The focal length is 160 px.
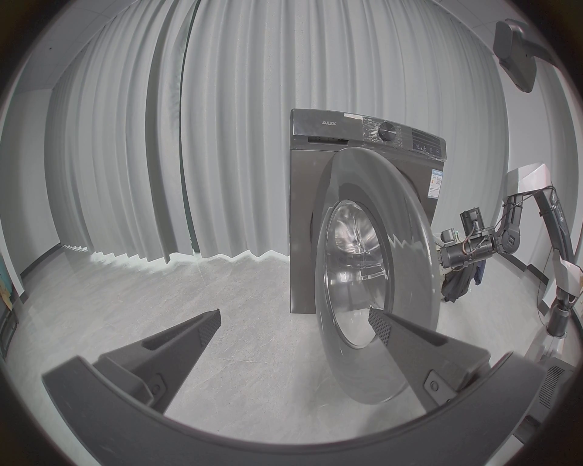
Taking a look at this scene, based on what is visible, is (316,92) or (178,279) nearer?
(316,92)

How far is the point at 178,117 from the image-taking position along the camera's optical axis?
726 mm

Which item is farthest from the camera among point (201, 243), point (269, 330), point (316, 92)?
point (201, 243)

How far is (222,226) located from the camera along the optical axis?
1.056m

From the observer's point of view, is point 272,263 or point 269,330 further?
point 272,263

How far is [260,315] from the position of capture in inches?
27.94

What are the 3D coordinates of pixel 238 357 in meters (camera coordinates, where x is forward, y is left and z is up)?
(0.507, 0.205, -0.496)

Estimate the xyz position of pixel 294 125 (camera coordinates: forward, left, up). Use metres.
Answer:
(0.392, -0.010, 0.301)

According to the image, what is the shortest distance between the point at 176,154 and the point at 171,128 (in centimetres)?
18.2

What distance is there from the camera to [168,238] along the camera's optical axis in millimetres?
992

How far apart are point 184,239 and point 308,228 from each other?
3.268 ft

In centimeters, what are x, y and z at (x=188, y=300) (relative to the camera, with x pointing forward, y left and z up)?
(75.7, 58.0, -38.3)

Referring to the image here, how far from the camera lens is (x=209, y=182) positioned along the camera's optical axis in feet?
3.085

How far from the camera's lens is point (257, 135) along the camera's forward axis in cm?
86.2

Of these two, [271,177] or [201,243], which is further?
[201,243]

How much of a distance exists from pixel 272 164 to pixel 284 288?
2.452 feet

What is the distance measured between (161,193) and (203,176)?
331 millimetres

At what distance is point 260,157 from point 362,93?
795 millimetres

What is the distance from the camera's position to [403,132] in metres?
0.388

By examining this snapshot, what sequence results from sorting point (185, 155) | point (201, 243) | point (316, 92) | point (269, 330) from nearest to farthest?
point (269, 330)
point (316, 92)
point (185, 155)
point (201, 243)

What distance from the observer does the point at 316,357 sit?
1.701 ft

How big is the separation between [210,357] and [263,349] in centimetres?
21.8

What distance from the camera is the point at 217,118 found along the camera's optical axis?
774mm
